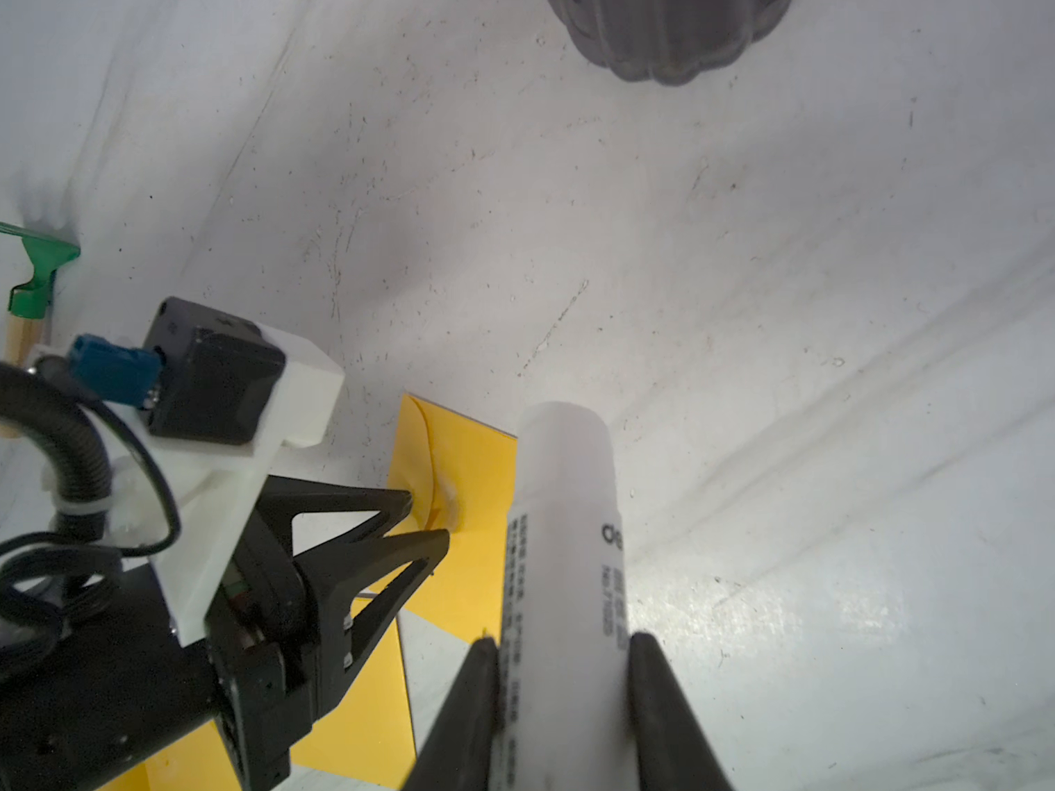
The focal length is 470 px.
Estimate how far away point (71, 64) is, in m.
0.327
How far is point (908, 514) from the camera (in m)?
0.179
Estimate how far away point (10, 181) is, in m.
0.366
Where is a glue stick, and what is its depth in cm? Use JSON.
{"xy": [565, 748], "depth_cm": 6.8}
